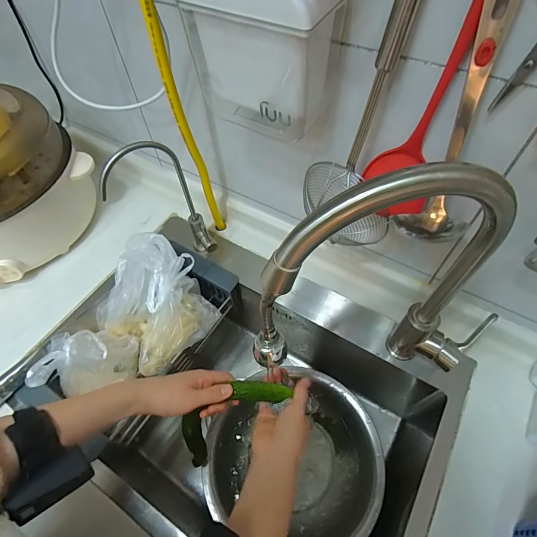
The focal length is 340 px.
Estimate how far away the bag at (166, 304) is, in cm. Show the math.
Edges: (126, 244), (207, 333)
True size ≈ 21.1 cm
Size in pixels = √((207 − 126)² + (333 − 244)²) = 120 px
Depth = focal length × true size ÷ size in pixels = 340 × 21.1 ÷ 120 = 59.8 cm
